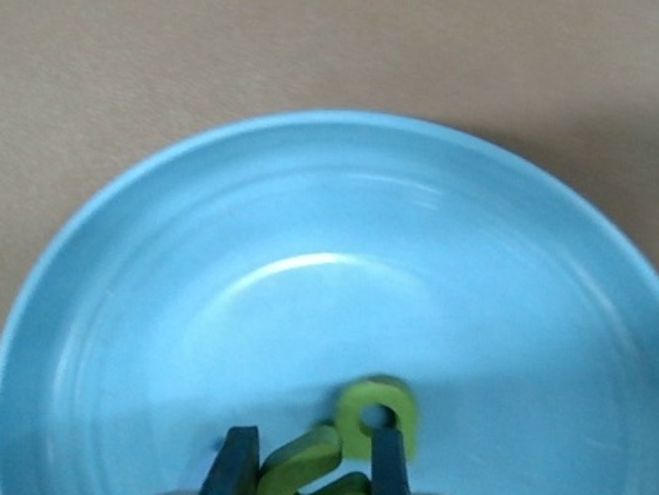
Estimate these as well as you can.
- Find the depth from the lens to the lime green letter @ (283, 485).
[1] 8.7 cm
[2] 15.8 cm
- 2
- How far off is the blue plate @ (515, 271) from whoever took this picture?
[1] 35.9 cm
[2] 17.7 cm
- 2
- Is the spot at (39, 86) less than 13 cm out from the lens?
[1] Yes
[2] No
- 2
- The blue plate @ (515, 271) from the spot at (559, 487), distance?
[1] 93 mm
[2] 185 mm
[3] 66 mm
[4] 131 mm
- 3
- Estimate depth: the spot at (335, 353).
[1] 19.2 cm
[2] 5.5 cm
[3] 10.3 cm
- 1
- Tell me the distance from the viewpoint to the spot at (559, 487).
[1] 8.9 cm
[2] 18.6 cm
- 2
